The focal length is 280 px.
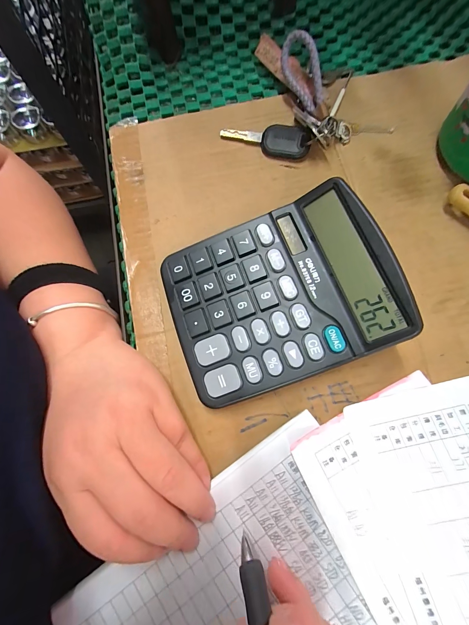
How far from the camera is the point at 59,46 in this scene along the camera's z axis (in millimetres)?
709

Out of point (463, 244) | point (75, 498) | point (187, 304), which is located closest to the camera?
point (75, 498)

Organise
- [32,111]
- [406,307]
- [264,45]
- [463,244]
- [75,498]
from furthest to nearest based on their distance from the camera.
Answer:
[32,111] > [264,45] > [463,244] > [406,307] > [75,498]

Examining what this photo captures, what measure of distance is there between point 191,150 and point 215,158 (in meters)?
0.024

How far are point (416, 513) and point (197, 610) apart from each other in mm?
134

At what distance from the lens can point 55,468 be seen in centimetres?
13.8

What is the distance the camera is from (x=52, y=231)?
230 millimetres

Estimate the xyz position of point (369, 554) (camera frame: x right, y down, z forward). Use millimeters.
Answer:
(74, 132, 153)

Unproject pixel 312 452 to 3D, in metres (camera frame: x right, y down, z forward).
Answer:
(0.048, 0.085, 0.170)

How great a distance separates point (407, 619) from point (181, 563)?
0.120 meters

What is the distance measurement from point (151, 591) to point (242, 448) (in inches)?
3.59

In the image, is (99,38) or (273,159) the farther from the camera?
(99,38)

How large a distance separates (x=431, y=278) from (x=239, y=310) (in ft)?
0.494

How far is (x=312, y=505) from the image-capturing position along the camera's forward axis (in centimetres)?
16.7

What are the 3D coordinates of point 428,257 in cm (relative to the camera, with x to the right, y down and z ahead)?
(15.1, -4.3, 21.7)

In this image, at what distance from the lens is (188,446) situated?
6.49 inches

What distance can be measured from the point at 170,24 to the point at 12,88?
719 mm

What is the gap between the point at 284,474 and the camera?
171mm

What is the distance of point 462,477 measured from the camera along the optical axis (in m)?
0.158

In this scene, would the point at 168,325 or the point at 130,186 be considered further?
the point at 130,186

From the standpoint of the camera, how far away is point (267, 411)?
0.191m

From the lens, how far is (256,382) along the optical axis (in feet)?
0.590
